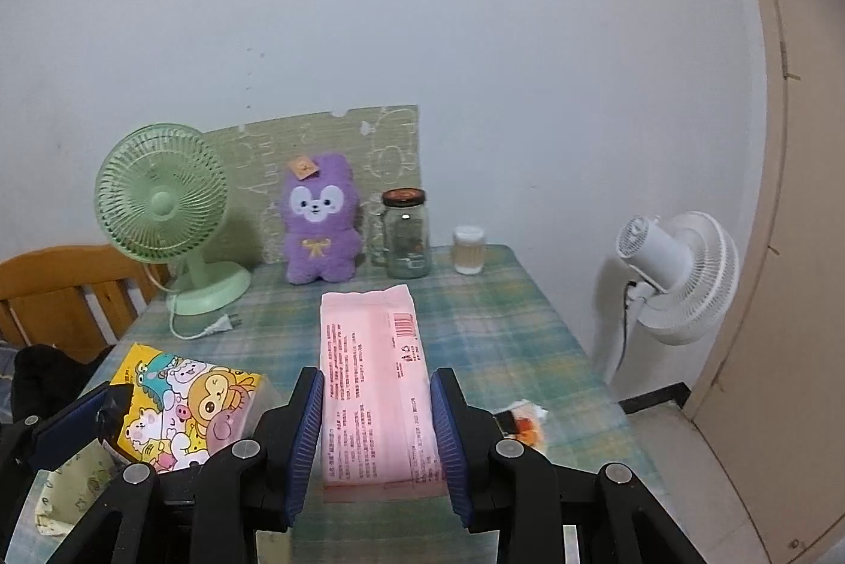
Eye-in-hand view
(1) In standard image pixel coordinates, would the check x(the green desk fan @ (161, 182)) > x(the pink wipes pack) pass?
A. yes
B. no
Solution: B.
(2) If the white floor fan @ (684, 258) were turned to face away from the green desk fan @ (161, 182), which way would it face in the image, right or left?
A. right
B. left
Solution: A.
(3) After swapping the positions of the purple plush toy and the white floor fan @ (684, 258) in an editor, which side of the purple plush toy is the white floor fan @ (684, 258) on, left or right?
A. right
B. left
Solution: B.
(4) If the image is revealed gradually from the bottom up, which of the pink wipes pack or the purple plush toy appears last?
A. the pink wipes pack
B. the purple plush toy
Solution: B.
